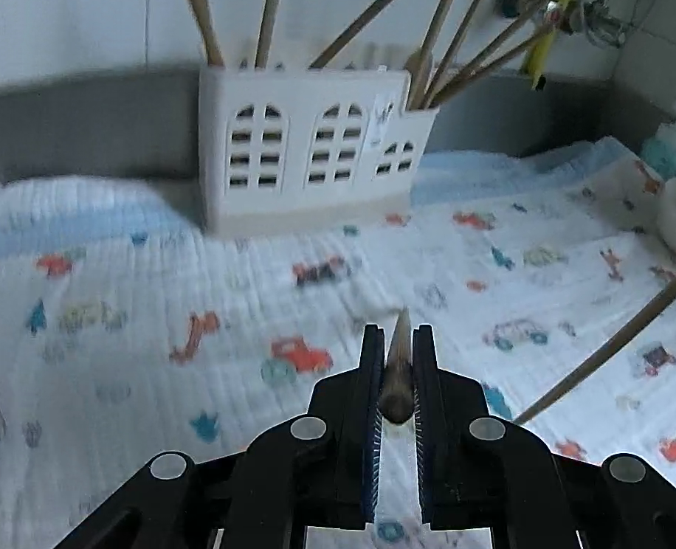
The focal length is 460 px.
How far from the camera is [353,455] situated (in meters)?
0.079

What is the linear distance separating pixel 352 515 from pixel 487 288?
12.04 inches

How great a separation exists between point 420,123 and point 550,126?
1.007 ft

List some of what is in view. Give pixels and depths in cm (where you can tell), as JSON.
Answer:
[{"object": "cartoon-print cloth", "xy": [64, 337], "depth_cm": 26.1}, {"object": "white utensil holder", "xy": [315, 149], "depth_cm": 32.8}, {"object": "wooden chopstick", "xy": [399, 381]}]

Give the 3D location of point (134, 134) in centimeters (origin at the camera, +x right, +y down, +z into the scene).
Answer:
(-18.2, -11.6, 35.8)

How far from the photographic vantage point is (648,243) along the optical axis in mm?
425

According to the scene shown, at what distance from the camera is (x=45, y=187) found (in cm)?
32.3

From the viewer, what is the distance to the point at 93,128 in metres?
0.338

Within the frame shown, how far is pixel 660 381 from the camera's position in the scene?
0.284m

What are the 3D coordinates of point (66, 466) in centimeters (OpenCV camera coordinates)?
(-15.1, 10.7, 20.0)

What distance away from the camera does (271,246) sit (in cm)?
36.0

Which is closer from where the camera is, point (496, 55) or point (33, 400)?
point (33, 400)

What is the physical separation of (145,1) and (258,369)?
0.301 metres

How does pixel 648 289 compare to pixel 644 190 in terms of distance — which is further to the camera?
pixel 644 190

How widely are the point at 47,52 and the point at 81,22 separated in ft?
0.128

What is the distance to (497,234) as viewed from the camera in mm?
410

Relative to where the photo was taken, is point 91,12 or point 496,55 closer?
point 91,12

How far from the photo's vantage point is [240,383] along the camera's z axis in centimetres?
26.3
